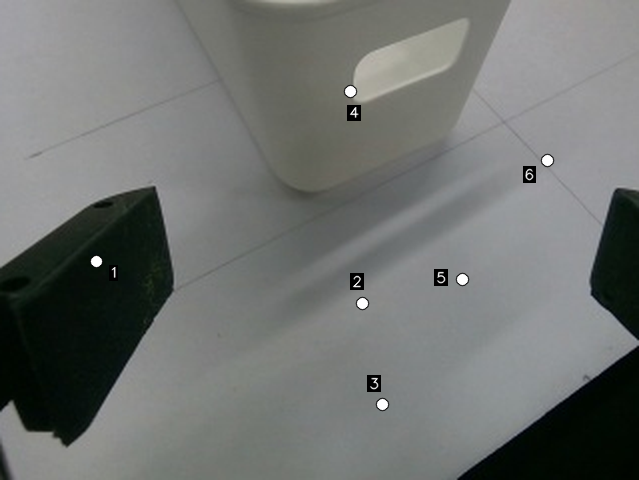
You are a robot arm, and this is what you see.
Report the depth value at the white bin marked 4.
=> about 13.0 cm
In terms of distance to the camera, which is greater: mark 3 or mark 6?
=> mark 6
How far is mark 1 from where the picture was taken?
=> about 7.0 cm
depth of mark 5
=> about 16.6 cm
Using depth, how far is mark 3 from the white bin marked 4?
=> about 10.4 cm
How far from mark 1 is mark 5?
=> about 13.3 cm
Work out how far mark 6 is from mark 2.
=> about 10.9 cm
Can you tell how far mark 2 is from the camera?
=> about 16.4 cm
